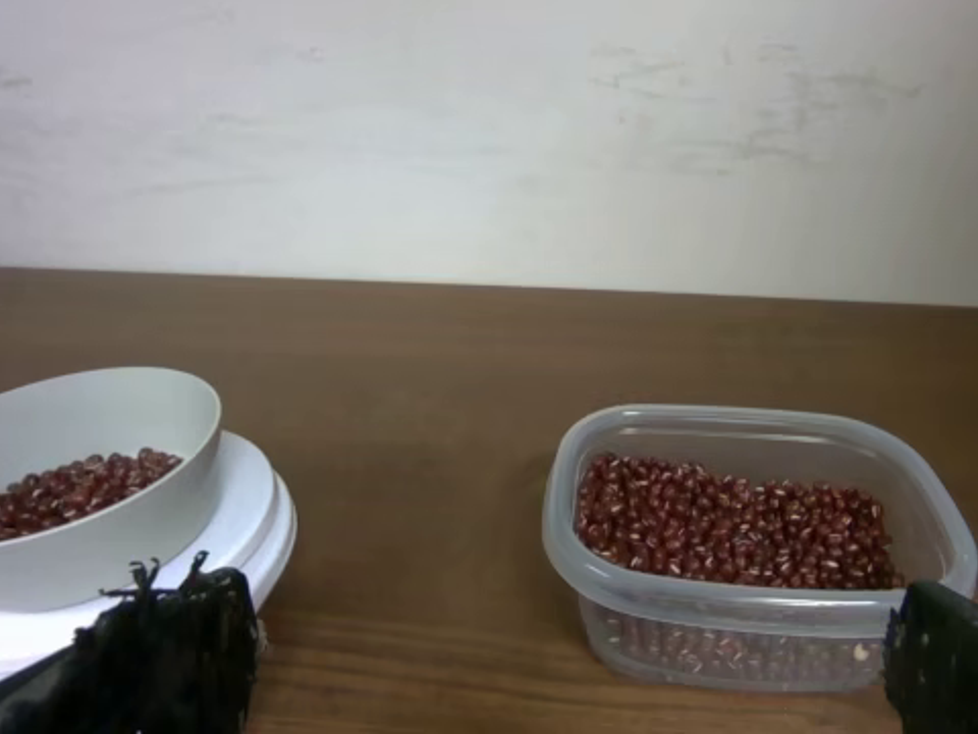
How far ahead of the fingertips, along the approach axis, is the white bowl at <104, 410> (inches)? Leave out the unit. 8.2
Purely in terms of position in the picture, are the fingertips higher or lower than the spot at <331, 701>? higher
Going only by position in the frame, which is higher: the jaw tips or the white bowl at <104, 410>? the white bowl at <104, 410>
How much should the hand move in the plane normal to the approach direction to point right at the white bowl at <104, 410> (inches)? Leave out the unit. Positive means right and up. [-9.2, -3.2]
